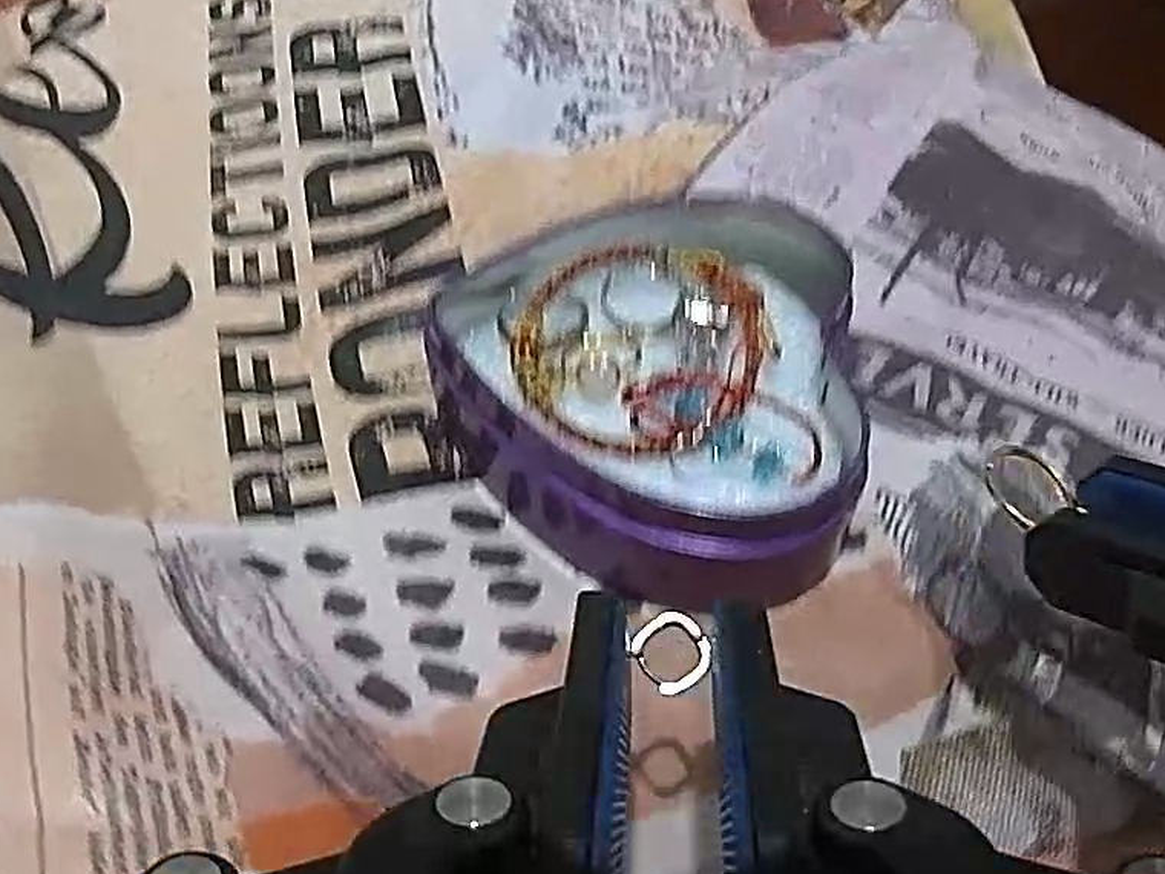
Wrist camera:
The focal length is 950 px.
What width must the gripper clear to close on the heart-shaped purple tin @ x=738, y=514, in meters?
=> The heart-shaped purple tin @ x=738, y=514: about 0.09 m.
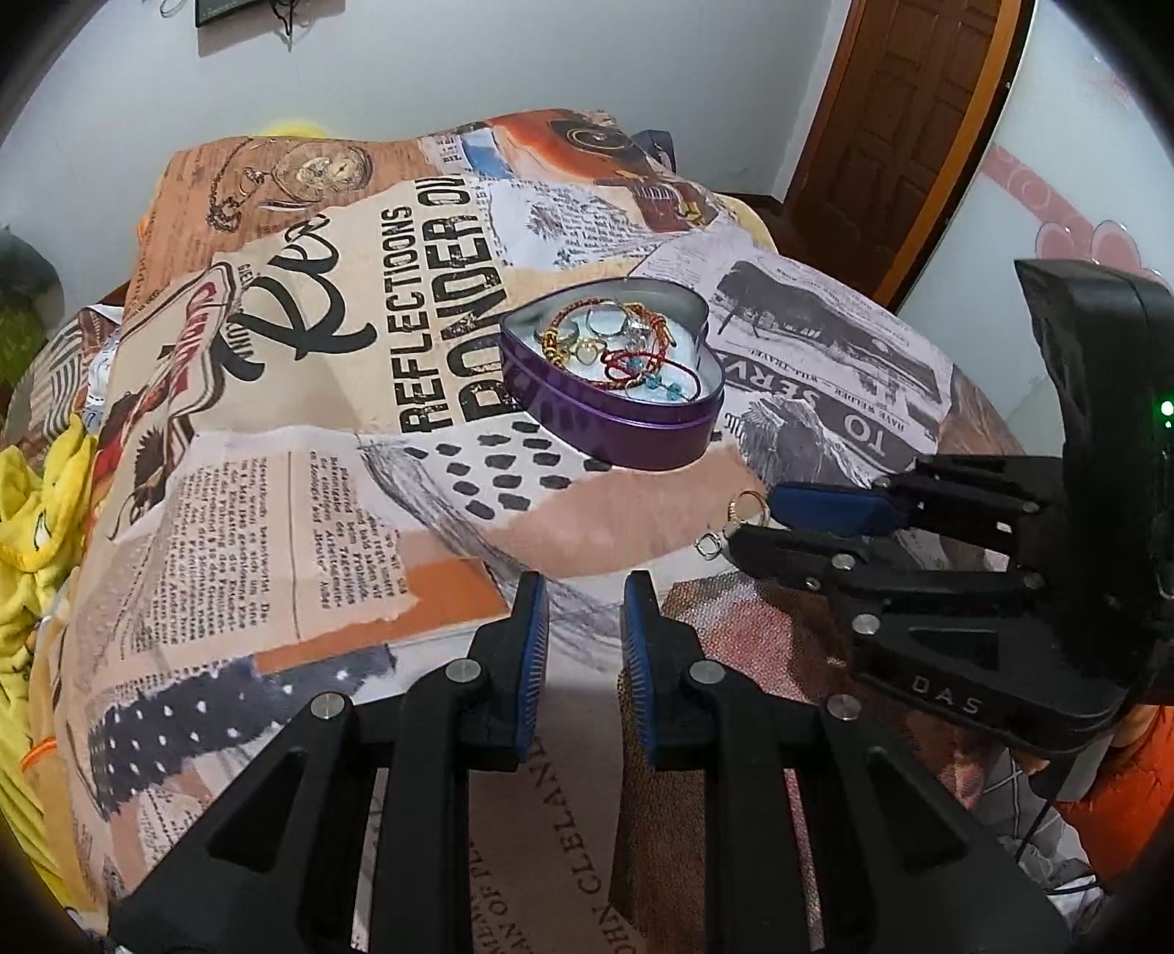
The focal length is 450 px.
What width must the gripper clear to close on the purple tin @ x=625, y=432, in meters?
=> The purple tin @ x=625, y=432: about 0.09 m.
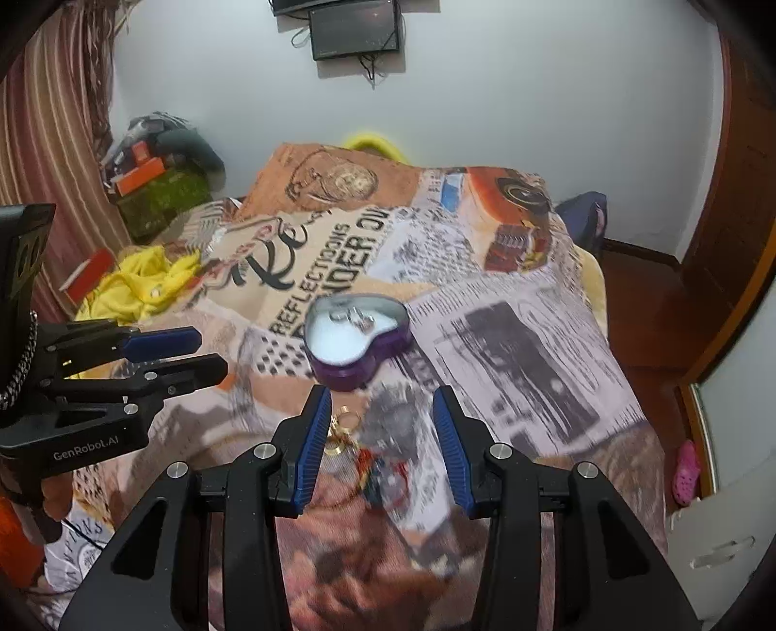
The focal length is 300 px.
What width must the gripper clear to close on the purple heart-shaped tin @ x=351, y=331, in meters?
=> The purple heart-shaped tin @ x=351, y=331: about 0.10 m.
